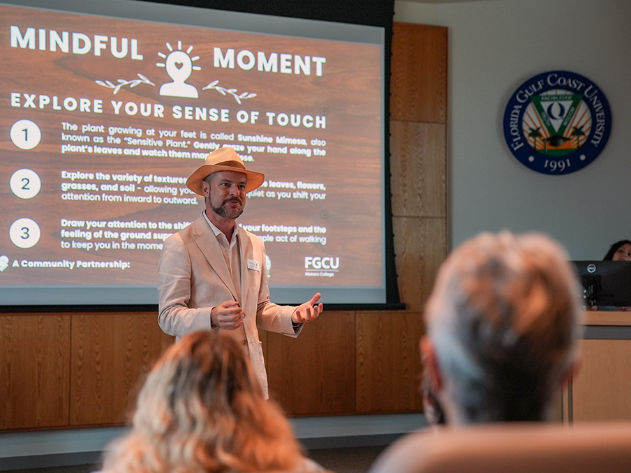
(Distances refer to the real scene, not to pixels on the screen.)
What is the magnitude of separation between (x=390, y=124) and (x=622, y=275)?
79.8 inches

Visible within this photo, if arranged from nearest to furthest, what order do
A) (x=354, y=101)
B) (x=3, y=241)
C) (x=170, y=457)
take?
(x=170, y=457)
(x=3, y=241)
(x=354, y=101)

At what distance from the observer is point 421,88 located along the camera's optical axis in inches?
204

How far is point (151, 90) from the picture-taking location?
456 cm

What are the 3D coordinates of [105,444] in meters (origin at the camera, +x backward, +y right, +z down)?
(-4.46, -1.41, 1.39)

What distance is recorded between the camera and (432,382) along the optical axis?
91cm

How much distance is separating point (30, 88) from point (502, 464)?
438 cm

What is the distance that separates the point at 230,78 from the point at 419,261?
1.96m

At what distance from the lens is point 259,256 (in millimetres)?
3264

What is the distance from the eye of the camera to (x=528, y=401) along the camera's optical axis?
79 cm

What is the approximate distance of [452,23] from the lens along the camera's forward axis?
535cm

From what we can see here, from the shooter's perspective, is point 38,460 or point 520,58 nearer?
point 38,460

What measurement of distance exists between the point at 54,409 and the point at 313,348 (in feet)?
5.80

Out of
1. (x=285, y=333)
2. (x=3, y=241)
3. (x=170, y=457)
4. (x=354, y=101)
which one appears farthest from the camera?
(x=354, y=101)

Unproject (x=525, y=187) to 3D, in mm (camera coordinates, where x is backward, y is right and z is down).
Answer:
(-5351, 1694, -396)

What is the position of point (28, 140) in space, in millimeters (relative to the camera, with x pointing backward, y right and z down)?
(-4313, -1850, -620)

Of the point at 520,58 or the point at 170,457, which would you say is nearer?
the point at 170,457

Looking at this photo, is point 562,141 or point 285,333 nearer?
point 285,333

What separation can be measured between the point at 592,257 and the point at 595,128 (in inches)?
41.3

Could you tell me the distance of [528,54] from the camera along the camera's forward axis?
5.40m

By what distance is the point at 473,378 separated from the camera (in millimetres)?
788

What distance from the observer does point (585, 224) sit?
535 centimetres

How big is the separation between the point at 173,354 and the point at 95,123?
12.1 ft
